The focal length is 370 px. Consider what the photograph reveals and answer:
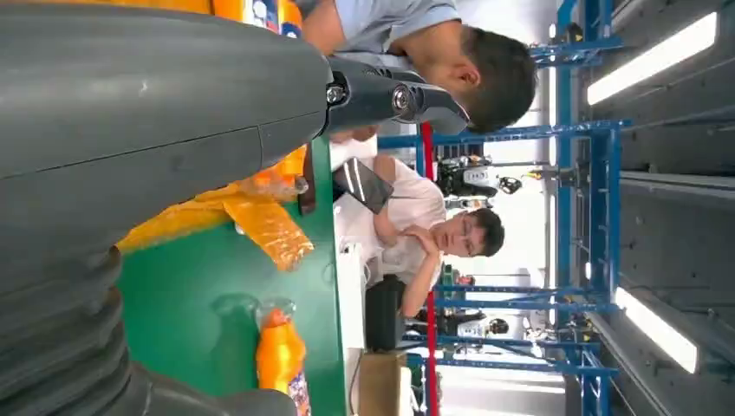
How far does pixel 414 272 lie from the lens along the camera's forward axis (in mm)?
1473

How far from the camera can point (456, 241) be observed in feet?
4.23
